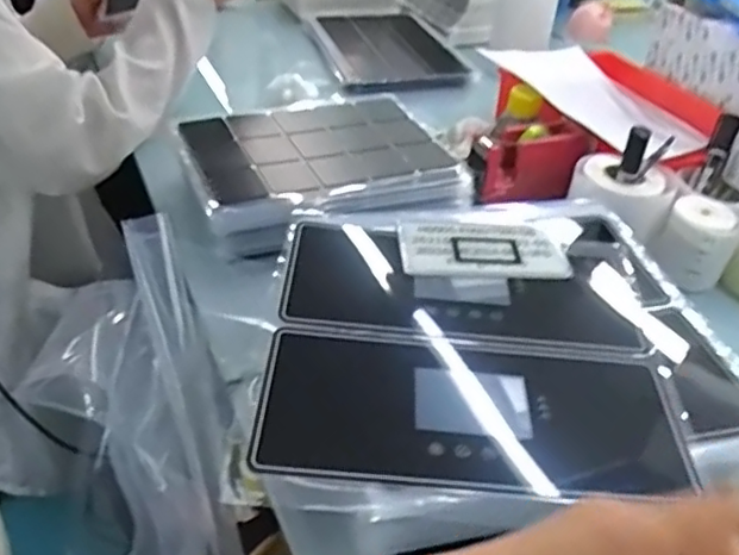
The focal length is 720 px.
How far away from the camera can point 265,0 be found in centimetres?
138.6

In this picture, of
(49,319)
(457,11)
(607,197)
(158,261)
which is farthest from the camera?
(457,11)

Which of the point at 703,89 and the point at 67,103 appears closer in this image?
the point at 67,103

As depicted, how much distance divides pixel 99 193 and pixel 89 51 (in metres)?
0.335

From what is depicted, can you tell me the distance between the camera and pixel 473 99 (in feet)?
3.707

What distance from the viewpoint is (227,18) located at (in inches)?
51.02

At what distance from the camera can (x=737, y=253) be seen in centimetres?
71.7

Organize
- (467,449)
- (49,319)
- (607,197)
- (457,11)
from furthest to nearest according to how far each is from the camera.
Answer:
(457,11), (49,319), (607,197), (467,449)

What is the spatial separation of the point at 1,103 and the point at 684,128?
840 millimetres

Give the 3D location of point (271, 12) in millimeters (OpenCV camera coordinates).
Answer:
(-180, -489, 1336)

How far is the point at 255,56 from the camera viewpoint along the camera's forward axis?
4.451 feet

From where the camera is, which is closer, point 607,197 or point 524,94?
point 607,197

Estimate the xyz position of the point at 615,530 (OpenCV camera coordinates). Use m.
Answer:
(0.084, 0.087, 0.245)

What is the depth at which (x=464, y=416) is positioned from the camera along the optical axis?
1.693 feet

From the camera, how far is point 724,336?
2.459 feet

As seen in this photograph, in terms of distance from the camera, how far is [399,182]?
2.410ft

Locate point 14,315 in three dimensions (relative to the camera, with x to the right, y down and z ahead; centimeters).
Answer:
(-47.5, 5.0, 97.7)

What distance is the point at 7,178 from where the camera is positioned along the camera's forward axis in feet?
2.844

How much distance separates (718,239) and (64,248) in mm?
766

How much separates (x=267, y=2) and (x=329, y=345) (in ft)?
3.156

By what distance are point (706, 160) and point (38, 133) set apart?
0.739 metres

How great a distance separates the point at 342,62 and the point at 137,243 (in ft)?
2.091
